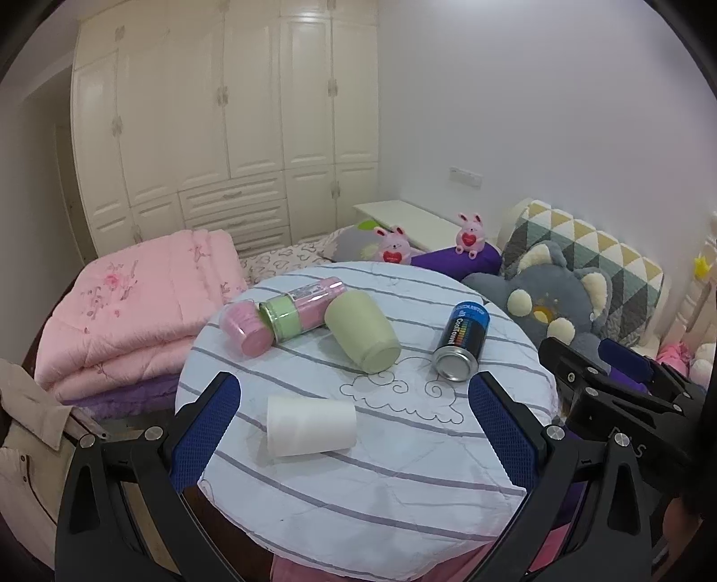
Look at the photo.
<question>What's the depth to the point at <200, 460> (cm)?</question>
<answer>About 7.1 cm.</answer>
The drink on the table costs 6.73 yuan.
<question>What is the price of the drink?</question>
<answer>The drink costs 6.73 yuan.</answer>
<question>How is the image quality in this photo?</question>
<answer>The scene is indoors and a bit dim, with wide-angle distortion and dark corners.</answer>
<question>Relative to the camera, is the blue can seen at <461, 341> farther off than the round striped table seen at <403, 469>? (yes/no)</question>
<answer>yes</answer>
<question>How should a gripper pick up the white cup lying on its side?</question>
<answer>Close the jaws gently around its sides so that it does not get crushed or roll away.</answer>
<question>please estimate depth for the white paper cup seen at <309, 425>
Report lengths in cm.</question>
<answer>That's 23.7 cm.</answer>
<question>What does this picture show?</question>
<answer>A bedroom with a round table covered in a striped cloth, holding several cups and containers lying on their sides and a can, with gripper jaws in the foreground and bedding, plush toys and white wardrobes behind.</answer>
